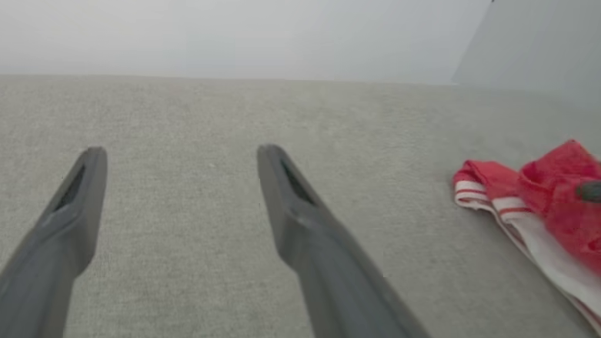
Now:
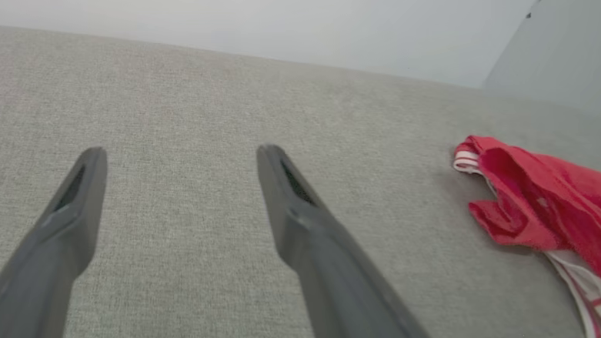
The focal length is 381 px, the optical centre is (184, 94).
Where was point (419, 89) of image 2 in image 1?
[398, 100]
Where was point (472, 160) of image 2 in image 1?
[474, 190]
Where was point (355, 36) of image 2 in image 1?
[321, 40]
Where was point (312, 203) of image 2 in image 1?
on the gripper
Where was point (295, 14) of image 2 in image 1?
[256, 23]
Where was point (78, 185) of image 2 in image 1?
on the gripper
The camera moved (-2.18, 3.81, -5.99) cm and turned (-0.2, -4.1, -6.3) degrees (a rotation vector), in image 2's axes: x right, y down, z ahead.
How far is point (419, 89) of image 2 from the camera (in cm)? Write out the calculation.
Same point in image 1: (398, 100)
Lens distortion: small
Without the rotation = (398, 100) rotated by (0.2, 4.1, 6.3) degrees = (433, 125)
Disparity in y = 125 - 89 = 36 px
Pixels from centre = 125 - 94 = 31 px
Depth = (focal length × move down - pixels from centre × move ahead) / disparity = (381 × 3.81 - 31 × (-5.99)) / 36 = (1451.61 - (-185.69)) / 36 = 1637.3 / 36 = 45.5 cm
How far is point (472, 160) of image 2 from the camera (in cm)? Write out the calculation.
Same point in image 1: (474, 190)
Lens distortion: too large to triangulate
Depth by eye ≈ 31.5 cm
